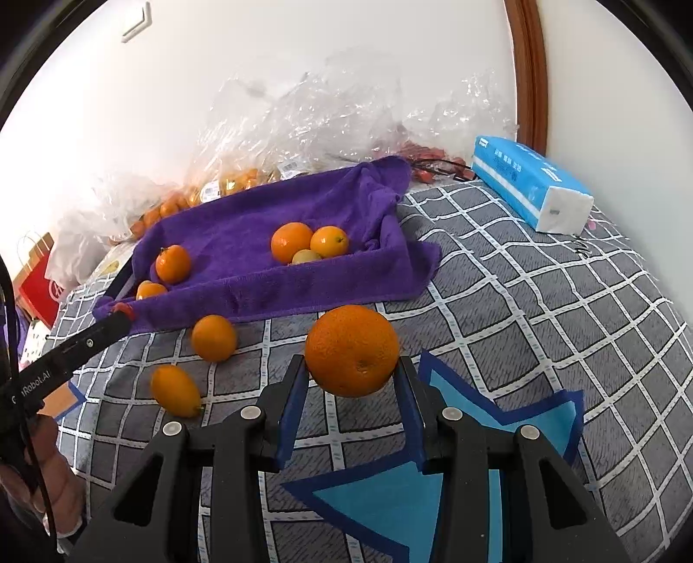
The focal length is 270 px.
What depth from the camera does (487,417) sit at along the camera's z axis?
117 mm

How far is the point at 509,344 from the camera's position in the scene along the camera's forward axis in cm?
14.1

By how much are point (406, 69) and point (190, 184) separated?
47.1cm

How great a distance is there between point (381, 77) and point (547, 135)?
40.4 centimetres

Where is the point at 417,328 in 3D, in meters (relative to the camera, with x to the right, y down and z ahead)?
(0.042, 0.021, 0.169)

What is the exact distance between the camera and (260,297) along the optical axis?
18.6 centimetres

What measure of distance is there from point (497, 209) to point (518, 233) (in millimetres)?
44

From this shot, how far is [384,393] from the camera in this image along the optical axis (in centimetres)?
14.1

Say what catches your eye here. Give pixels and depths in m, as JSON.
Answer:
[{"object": "checked bed cover", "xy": [542, 303], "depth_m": 0.158}, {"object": "large orange", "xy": [352, 350], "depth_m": 0.103}]

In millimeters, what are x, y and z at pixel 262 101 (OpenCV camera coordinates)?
(-154, -333, 349)

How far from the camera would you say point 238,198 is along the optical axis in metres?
0.330

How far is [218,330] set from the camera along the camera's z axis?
16.6cm

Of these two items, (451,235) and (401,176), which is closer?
(451,235)

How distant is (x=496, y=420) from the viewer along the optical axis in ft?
0.375

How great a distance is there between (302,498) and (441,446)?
79 mm

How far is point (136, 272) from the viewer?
0.828ft

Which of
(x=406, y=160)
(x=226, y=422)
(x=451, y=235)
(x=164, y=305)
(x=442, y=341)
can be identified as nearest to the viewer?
(x=226, y=422)

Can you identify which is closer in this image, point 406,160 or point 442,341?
point 442,341
